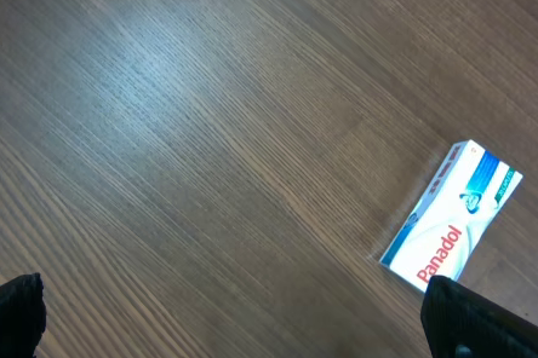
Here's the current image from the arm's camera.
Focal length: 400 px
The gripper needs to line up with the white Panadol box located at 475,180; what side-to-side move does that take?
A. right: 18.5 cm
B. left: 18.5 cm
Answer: A.
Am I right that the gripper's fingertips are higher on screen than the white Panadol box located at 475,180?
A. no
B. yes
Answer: A.
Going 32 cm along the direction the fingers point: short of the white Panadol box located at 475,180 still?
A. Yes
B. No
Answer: B.
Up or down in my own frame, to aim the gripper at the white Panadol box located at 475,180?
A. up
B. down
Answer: B.
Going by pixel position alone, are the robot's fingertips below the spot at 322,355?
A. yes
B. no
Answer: B.
